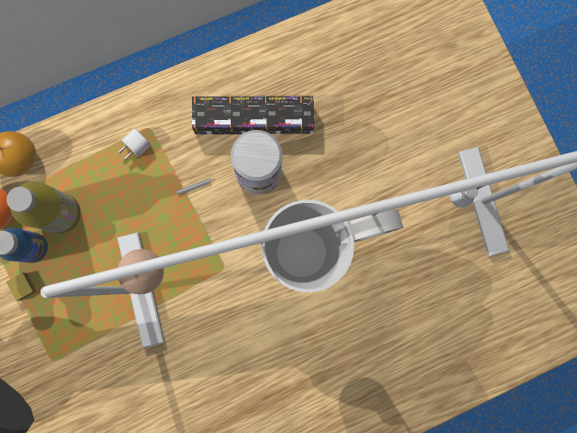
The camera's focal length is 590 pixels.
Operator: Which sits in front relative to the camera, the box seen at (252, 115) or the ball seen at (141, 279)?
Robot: The ball.
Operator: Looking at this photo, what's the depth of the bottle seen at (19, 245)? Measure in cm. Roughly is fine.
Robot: 77 centimetres.
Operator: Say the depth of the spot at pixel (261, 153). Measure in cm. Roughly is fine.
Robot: 75 centimetres.
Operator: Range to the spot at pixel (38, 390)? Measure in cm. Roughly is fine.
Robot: 83 centimetres.
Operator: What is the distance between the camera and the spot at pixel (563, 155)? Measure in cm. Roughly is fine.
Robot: 51 centimetres.
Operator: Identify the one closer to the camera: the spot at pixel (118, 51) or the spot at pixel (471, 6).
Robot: The spot at pixel (471, 6).
